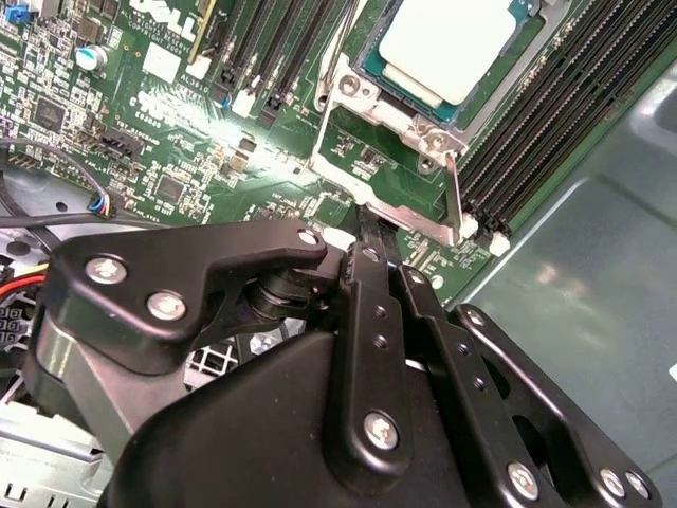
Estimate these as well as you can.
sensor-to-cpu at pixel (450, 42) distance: 163 mm
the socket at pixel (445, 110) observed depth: 180 mm
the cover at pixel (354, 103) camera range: 176 mm
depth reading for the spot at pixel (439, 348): 93 mm
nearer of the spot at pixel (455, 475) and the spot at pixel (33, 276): the spot at pixel (455, 475)
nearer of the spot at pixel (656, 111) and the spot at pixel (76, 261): the spot at pixel (76, 261)
